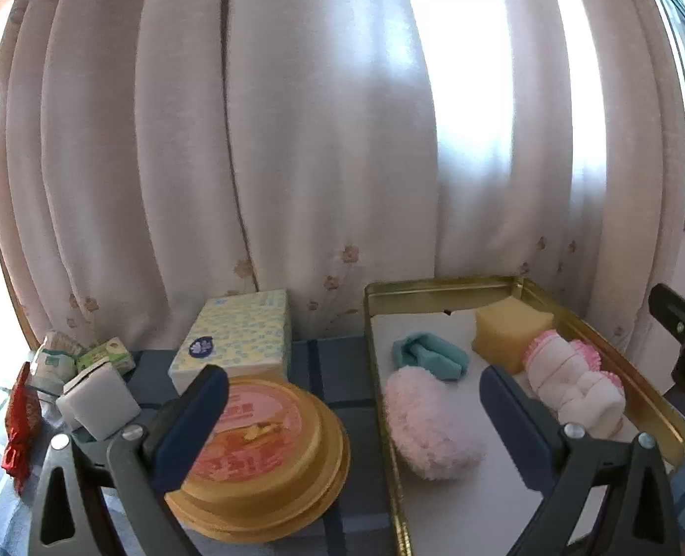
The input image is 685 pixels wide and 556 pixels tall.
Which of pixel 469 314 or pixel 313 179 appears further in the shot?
pixel 469 314

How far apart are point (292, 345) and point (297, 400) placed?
0.486ft

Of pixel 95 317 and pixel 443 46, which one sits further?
pixel 95 317

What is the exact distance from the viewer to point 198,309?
312 mm

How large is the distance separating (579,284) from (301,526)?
1.473 feet

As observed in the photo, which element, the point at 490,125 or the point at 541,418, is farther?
the point at 490,125

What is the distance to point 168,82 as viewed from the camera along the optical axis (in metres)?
0.200

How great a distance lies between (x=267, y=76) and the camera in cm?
22.0

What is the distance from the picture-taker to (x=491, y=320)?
24.4 cm

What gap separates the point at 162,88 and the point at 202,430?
280 mm

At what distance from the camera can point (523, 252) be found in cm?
31.0

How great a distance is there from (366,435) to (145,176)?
0.975 feet

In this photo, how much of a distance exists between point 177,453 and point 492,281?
1.141ft

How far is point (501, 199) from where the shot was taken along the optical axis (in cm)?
29.0

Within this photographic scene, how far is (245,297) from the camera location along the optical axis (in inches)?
11.88

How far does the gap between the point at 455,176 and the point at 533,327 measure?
163 mm

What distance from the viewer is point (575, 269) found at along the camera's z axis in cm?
33.6

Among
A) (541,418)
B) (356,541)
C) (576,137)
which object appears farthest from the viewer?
(576,137)

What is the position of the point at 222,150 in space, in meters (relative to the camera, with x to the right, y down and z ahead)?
(-0.112, -0.117, 0.247)

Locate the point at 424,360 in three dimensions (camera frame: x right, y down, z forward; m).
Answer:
(0.066, 0.068, 0.235)

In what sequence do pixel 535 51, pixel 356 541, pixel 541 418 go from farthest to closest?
pixel 535 51, pixel 356 541, pixel 541 418

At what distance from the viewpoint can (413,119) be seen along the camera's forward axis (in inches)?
9.47

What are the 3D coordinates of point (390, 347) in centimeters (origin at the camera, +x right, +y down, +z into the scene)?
(4.6, 6.6, 28.2)
